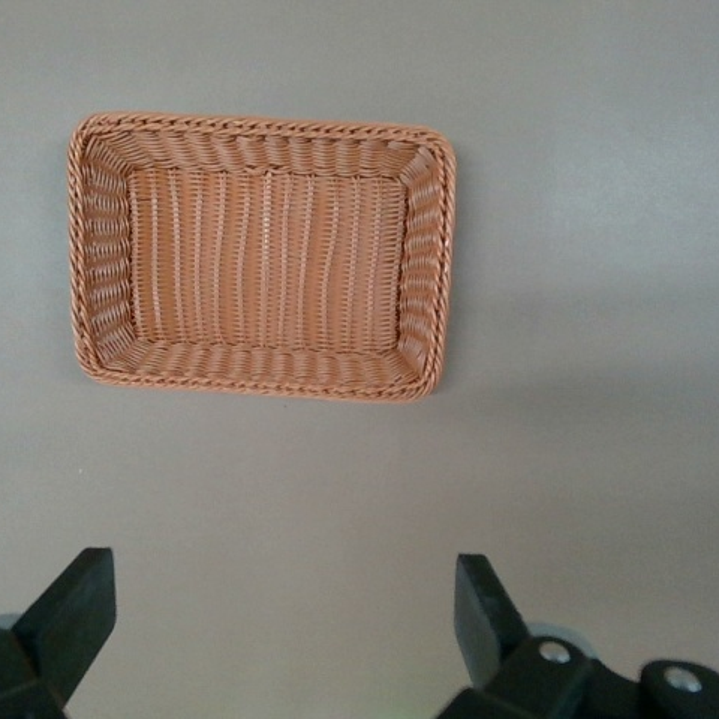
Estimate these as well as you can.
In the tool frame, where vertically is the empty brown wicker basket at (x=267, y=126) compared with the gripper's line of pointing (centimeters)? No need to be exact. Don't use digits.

twenty-four centimetres up

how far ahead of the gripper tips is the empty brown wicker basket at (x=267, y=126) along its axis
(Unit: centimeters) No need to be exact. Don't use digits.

thirty-eight centimetres

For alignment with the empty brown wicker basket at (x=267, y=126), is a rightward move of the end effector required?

nope

